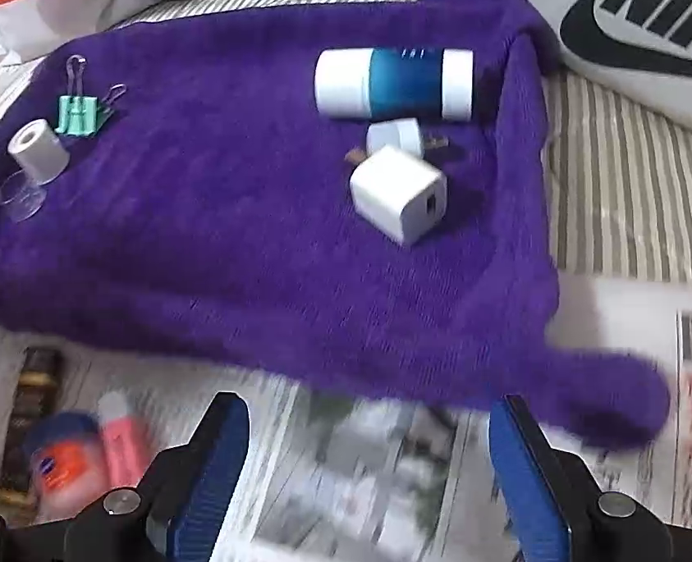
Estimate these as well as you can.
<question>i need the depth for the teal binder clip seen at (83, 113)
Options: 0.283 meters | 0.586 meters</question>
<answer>0.283 meters</answer>
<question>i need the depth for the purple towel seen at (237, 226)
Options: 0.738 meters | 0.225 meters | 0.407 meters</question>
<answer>0.225 meters</answer>
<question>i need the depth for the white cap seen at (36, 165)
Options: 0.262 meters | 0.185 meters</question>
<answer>0.262 meters</answer>
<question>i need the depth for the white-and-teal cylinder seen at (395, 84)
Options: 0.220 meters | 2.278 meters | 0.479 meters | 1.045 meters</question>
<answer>0.220 meters</answer>
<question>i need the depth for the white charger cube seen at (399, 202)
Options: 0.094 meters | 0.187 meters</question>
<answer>0.187 meters</answer>
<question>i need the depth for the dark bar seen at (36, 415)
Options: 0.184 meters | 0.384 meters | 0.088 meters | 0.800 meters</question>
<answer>0.184 meters</answer>
